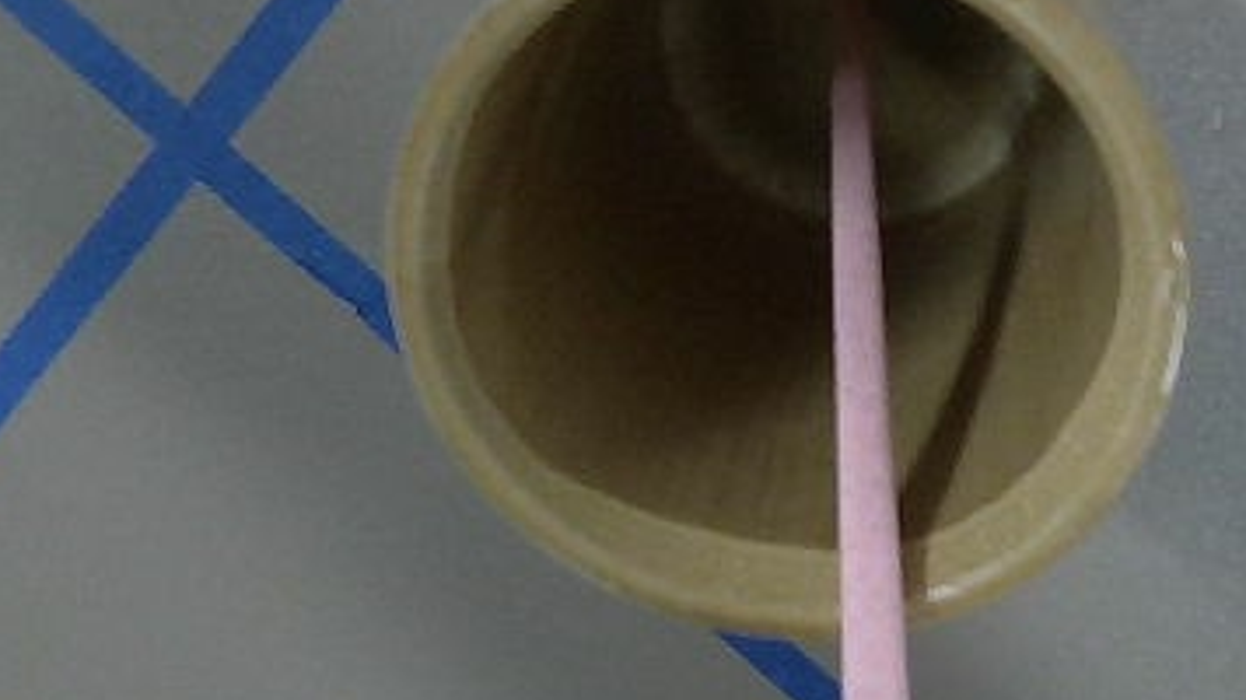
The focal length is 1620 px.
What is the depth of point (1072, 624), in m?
0.32
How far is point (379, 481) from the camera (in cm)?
32.6
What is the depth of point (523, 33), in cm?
16.5
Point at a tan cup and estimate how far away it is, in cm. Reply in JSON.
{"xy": [673, 89], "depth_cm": 27.1}
